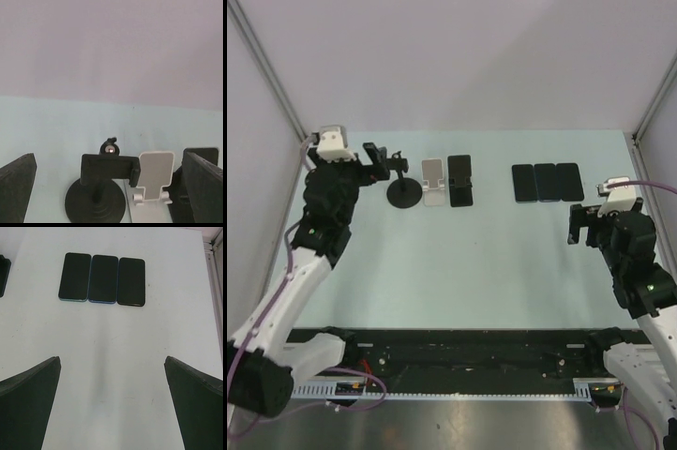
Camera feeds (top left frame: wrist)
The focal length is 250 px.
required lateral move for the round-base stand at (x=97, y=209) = Left.
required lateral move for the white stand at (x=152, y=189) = Right.
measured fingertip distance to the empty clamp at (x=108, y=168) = 172 millimetres.
